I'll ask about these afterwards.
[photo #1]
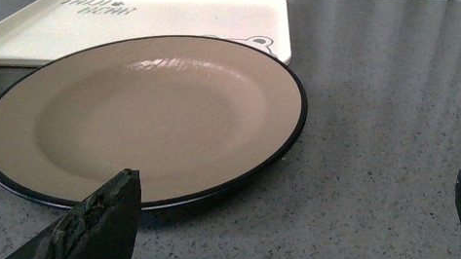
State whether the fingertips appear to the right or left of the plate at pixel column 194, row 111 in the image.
Right
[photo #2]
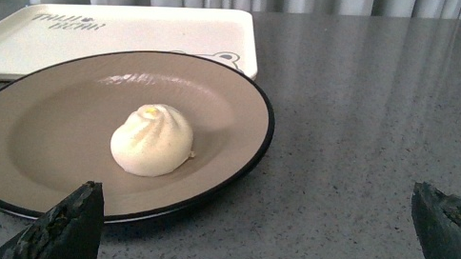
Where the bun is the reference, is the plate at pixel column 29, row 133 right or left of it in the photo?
Left
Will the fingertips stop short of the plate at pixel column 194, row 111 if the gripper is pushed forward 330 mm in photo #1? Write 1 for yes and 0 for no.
0
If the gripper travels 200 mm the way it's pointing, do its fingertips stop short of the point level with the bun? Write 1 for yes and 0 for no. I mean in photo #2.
0
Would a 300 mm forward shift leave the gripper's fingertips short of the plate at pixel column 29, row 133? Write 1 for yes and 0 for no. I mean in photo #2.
0
